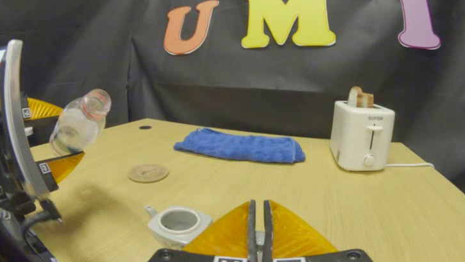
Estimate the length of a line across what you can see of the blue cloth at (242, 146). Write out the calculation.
Physical size ≈ 34.7 cm
Edges: (183, 140), (303, 153)
Size in pixels = √((303 - 183)² + (153 - 140)²) = 121 px
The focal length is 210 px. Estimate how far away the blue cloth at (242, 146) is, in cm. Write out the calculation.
Depth = focal length × physical size / size in pixels = 210 × 34.7 / 121 = 60.2 cm
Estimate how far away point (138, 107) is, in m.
1.233
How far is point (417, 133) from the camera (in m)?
0.585
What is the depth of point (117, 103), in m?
1.186
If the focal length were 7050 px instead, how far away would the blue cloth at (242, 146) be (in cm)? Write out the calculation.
Depth = focal length × physical size / size in pixels = 7050 × 34.7 / 121 = 2021.8 cm
